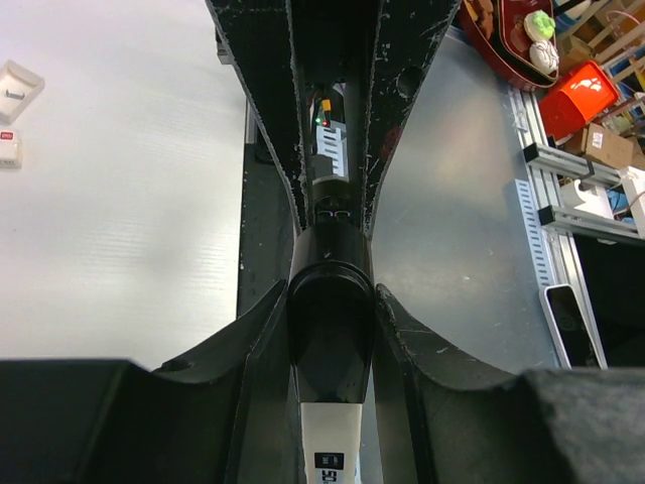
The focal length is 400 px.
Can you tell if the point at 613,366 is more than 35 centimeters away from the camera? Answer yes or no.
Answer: Yes.
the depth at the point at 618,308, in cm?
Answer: About 71.6 centimeters from the camera.
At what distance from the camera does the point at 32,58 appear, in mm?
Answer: I'd say 383 millimeters.
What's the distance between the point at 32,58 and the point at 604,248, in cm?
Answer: About 92.7 centimeters.
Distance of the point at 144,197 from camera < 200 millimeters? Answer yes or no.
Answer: No.
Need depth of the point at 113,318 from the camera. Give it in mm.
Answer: Approximately 343 millimeters.
